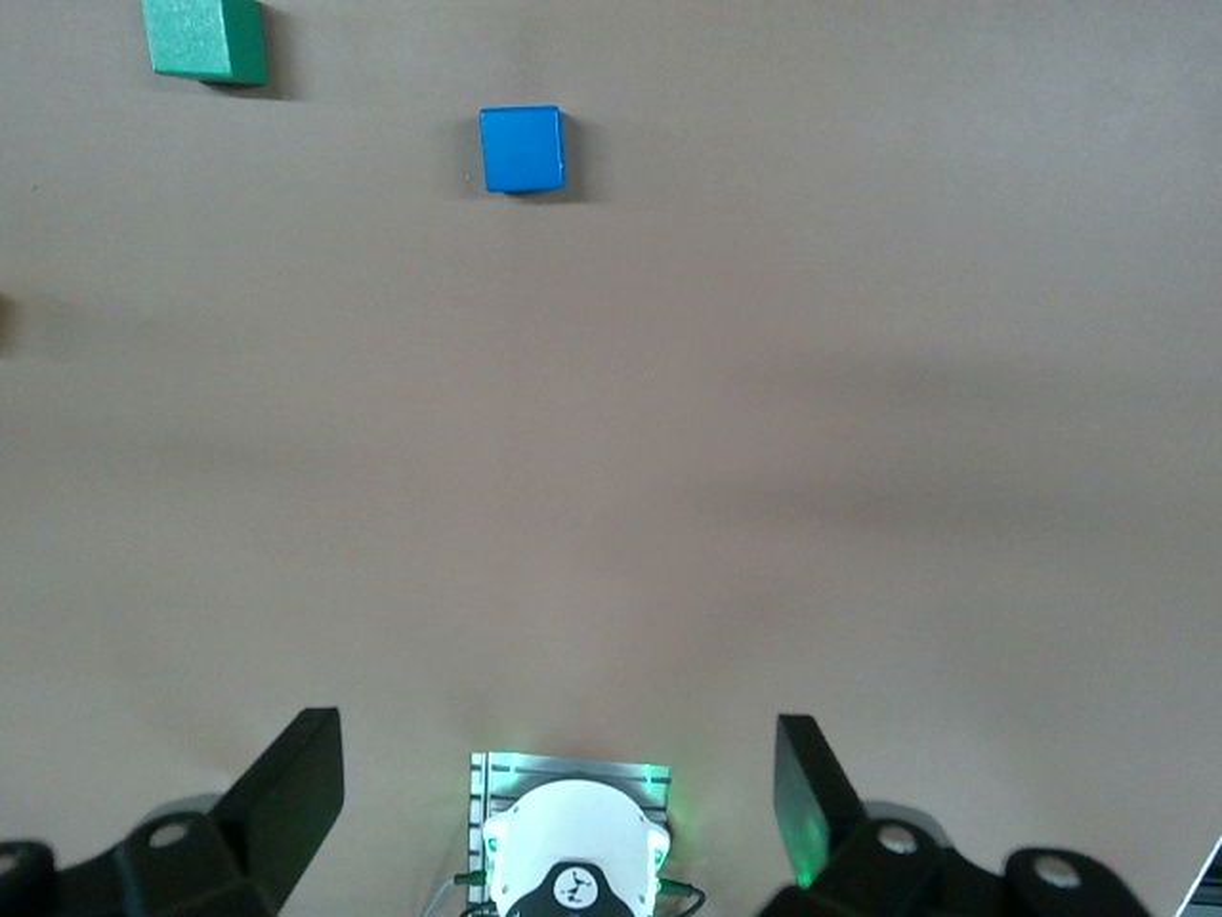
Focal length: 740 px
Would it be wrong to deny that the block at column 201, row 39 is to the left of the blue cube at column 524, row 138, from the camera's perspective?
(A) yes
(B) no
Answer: A
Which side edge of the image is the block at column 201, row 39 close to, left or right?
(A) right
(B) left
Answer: B
